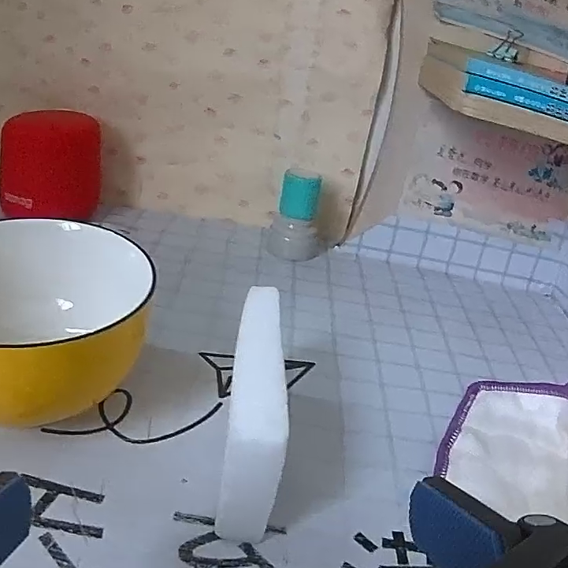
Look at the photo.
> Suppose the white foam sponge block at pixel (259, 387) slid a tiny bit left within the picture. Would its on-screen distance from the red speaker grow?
No
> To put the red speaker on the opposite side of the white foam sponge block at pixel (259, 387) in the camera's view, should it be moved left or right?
Right
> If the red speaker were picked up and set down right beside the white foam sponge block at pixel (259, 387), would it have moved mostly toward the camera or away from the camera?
Toward the camera
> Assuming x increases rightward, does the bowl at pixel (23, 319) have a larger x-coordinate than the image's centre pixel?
No
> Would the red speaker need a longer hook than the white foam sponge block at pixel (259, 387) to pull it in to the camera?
Yes
